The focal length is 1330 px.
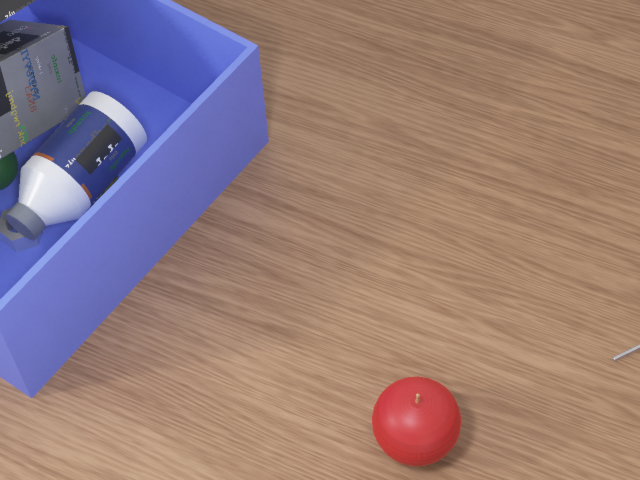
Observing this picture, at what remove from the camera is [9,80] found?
1055 mm

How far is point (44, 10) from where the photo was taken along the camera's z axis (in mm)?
1209

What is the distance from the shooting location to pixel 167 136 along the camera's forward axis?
99.4cm

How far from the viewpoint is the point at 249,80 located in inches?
41.66

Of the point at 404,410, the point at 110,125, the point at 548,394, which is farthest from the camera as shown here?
the point at 110,125

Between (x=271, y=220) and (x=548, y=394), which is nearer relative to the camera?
(x=548, y=394)

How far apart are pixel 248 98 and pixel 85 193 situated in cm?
15.1

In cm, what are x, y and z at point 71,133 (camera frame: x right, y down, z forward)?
(-19.7, -8.4, 105.3)

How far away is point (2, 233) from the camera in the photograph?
3.519ft

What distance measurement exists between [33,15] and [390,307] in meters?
0.453

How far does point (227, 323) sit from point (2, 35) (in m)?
0.308

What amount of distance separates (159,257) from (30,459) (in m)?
0.194

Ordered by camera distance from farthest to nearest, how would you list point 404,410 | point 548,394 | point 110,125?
point 110,125 > point 548,394 > point 404,410

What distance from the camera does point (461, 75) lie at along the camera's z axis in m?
1.175

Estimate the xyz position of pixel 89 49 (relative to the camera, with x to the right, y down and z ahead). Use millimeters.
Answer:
(-209, -173, 1206)

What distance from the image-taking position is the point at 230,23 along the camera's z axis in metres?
1.221

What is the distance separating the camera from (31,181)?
1.040 meters

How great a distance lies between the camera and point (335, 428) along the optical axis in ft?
3.234

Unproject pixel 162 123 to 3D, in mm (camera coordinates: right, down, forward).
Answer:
(-137, -101, 1153)

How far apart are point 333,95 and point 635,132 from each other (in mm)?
261

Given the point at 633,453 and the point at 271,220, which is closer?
the point at 633,453

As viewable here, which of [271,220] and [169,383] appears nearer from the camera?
[169,383]

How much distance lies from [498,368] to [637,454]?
120 millimetres
